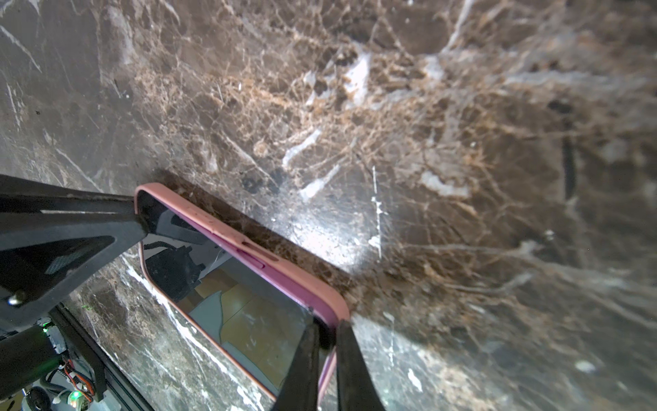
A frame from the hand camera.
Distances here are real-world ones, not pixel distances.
the point at [511, 298] to the point at [527, 89] dist: 0.061 metres
deeper object, the point at [368, 229] vs the point at [93, 197]: The point at [93, 197]
less depth (the point at [511, 298] vs the point at [256, 288]): The point at [511, 298]
the point at [527, 89] depth: 0.064 metres
the point at [349, 362] depth value: 0.070 metres
camera range to the point at [401, 223]: 0.087 metres
